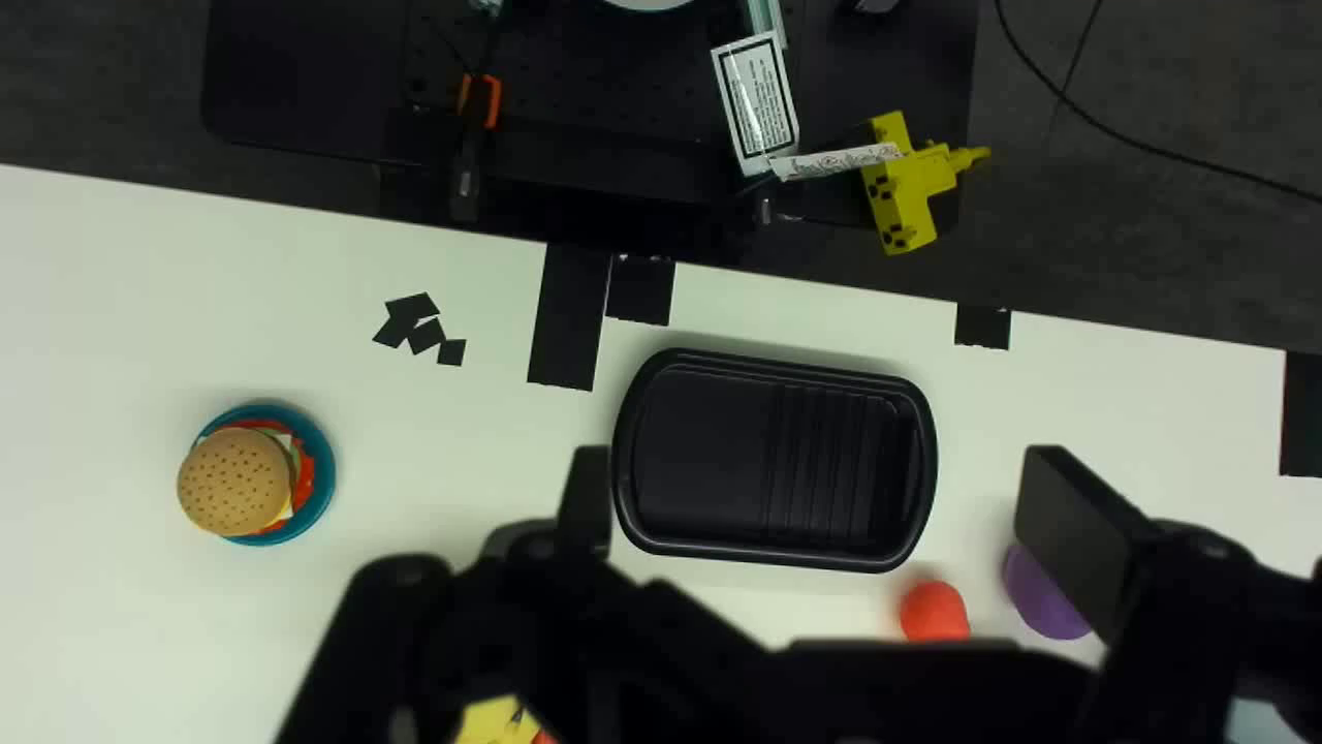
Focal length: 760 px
<question>Which vertical edge of the picture, left or right, is furthest from the blue plate seen at column 269, row 411?</question>
<answer>right</answer>
<question>Which side of centre would the blue plate seen at column 269, row 411 appear on in a copy of this photo wrongly mirrored left-to-right once, right or left?</question>
<answer>right</answer>
